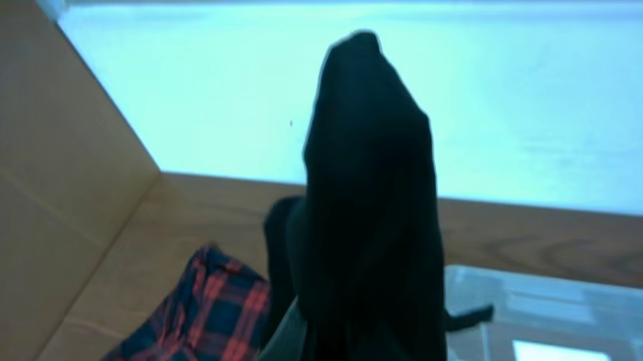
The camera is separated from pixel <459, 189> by 64 cm.
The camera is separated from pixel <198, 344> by 50 cm.
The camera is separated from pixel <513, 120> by 50 cm.
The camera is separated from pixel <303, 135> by 61 cm.
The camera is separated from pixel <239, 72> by 53 cm.
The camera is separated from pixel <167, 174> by 77 cm.
